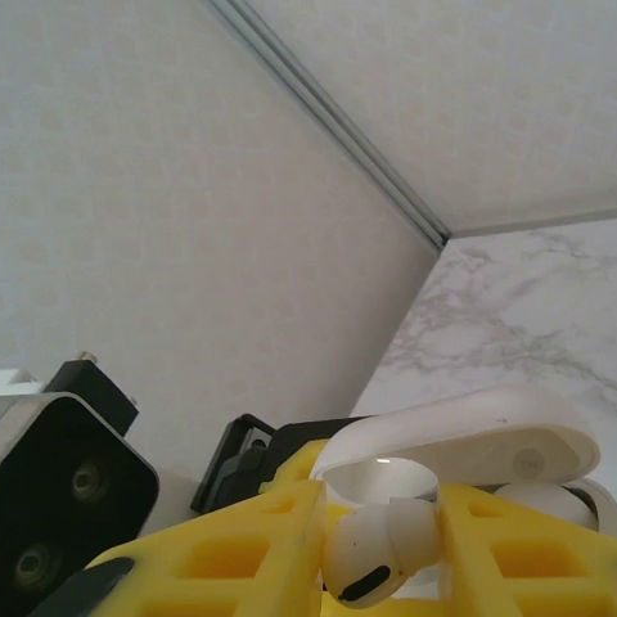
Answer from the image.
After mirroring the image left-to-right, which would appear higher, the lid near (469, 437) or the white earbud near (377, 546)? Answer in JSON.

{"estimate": "the lid"}

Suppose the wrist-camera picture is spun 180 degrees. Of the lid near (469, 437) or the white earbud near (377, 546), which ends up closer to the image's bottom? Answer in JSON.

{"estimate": "the lid"}

